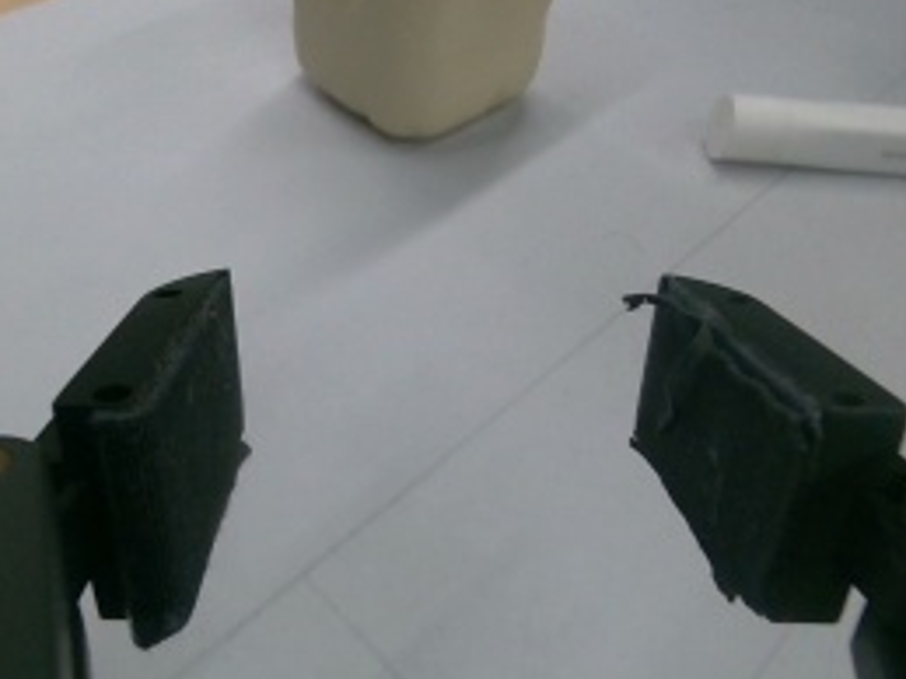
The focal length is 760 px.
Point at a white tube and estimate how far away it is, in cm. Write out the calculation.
Position in the image: (820, 134)
Edge pixels: (830, 166), (835, 103)
Apparent span = √((835 - 830)² + (166 - 103)²) = 63 px
Real span ≈ 2.3 cm
Depth = focal length × real span / apparent span = 760 × 2.3 / 63 = 27.7 cm
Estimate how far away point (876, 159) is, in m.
0.288
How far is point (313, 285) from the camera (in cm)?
24.9
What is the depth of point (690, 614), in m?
0.188
